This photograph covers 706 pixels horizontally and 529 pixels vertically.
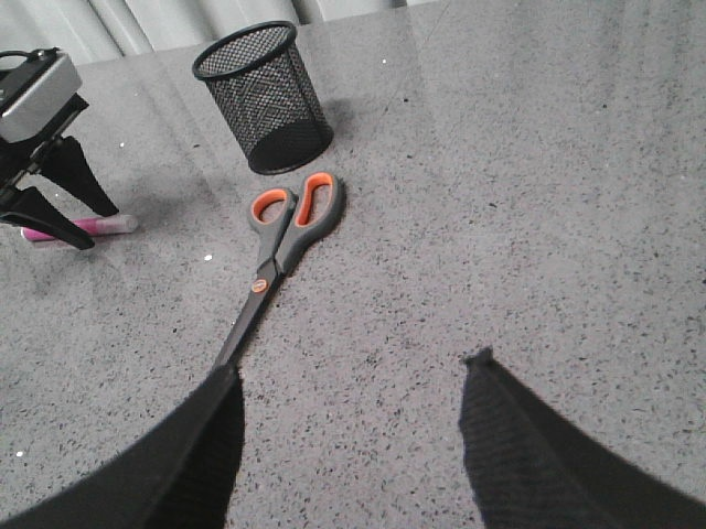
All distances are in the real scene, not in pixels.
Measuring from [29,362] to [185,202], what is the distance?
0.582 feet

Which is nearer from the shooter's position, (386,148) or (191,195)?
(386,148)

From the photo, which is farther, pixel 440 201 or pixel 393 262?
pixel 440 201

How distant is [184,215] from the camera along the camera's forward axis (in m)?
0.472

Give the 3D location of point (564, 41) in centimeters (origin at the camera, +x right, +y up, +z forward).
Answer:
(18.0, 18.4, 47.4)

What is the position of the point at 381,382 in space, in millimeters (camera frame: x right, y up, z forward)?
(12, -68, 282)

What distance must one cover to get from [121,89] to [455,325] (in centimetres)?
67.2

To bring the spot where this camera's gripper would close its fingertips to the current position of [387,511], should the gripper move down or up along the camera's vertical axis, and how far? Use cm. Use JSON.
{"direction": "down", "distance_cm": 8.0}

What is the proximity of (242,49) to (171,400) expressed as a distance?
30.6 centimetres

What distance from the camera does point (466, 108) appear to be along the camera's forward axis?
449mm

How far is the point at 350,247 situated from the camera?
370 millimetres

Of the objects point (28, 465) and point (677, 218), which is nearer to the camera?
point (677, 218)

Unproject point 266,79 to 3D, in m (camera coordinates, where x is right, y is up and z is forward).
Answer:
(-0.071, 0.136, 0.426)

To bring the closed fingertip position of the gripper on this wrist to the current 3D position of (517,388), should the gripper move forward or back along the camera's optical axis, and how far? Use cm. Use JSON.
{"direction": "back", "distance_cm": 2.0}

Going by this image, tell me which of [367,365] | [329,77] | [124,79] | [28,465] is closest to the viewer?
[367,365]

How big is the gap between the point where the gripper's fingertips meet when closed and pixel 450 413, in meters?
0.154

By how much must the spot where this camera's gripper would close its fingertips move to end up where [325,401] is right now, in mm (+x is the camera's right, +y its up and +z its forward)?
(-17, -46, 167)

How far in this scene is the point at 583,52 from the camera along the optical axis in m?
0.450

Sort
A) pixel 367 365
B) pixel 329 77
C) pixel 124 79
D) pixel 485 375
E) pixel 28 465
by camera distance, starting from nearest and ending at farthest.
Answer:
pixel 485 375 < pixel 367 365 < pixel 28 465 < pixel 329 77 < pixel 124 79

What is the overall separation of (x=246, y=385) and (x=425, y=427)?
110 mm

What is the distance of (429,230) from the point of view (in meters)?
0.355

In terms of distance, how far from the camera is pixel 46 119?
0.368m

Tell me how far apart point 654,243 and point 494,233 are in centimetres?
8.6

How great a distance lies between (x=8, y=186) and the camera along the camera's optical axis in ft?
1.303

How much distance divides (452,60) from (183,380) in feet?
1.240

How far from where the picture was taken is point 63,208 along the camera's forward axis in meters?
0.555

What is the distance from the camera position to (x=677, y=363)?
240 mm
